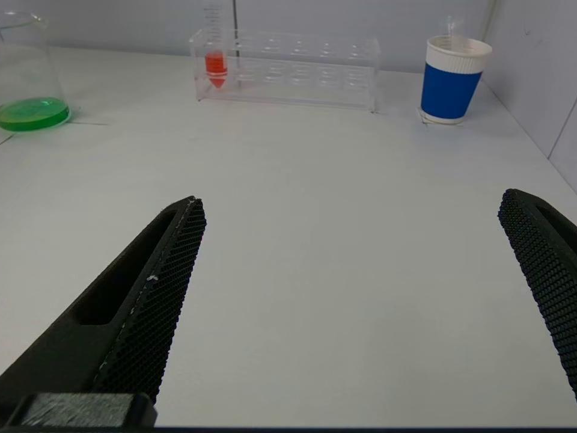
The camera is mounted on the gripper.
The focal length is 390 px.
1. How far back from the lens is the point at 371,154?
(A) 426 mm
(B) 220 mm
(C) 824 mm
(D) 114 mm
A
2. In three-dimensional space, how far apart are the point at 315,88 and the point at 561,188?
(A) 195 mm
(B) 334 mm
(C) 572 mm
B
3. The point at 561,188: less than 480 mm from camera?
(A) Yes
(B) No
A
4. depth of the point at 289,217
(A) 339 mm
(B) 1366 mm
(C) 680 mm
A
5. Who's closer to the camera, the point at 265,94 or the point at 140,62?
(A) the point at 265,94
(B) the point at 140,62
A
